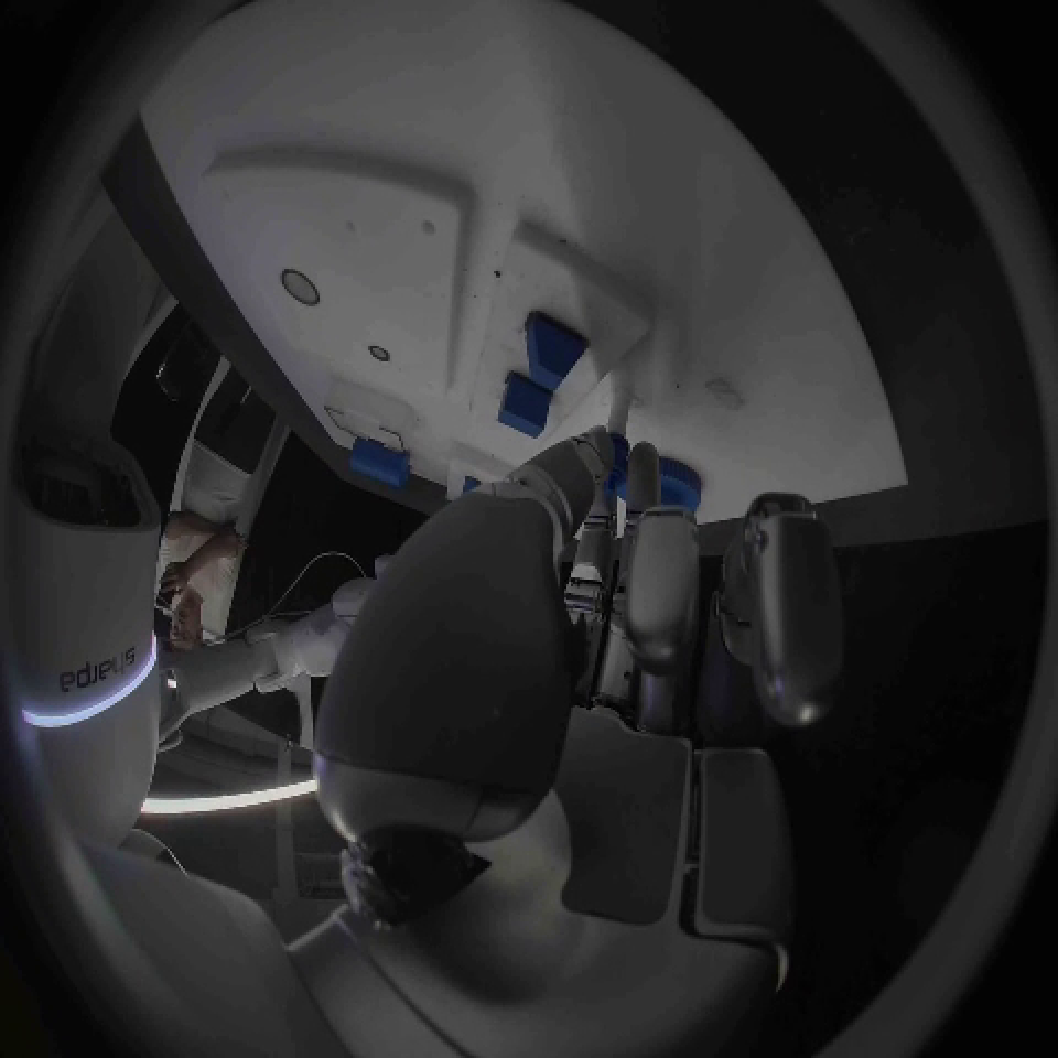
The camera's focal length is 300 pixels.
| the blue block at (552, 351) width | 1.6 centimetres |
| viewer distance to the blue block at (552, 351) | 9.3 centimetres |
